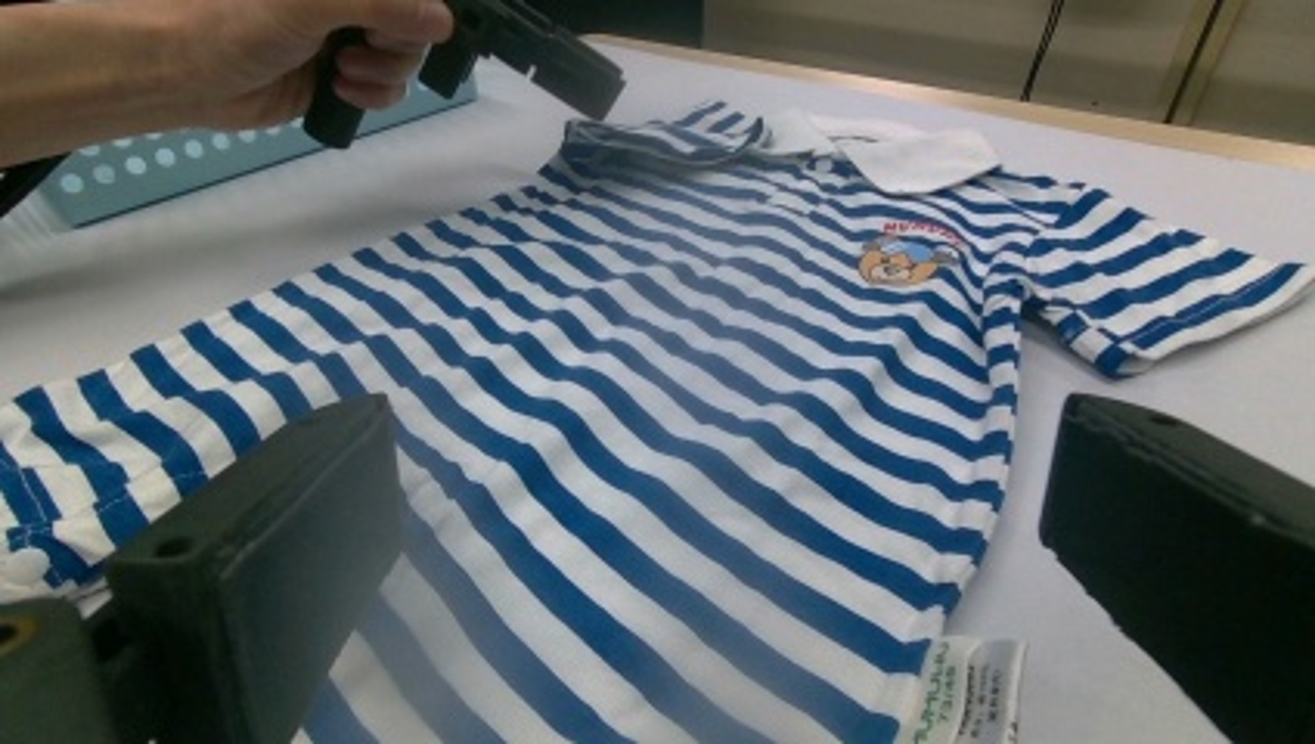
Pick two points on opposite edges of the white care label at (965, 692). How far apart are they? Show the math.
Real span ≈ 1.6 cm
Edge pixels: (927, 689), (1016, 698)
Span in pixels = √((1016 - 927)² + (698 - 689)²) = 89 px
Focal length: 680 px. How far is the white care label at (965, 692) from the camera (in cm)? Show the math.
Distance from the camera = focal length × real span / span in pixels = 680 × 1.6 / 89 = 12.2 cm
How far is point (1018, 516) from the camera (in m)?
0.179
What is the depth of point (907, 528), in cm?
17.6
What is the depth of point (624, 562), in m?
0.173
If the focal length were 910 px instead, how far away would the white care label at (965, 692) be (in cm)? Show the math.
Distance from the camera = focal length × real span / span in pixels = 910 × 1.6 / 89 = 16.4 cm
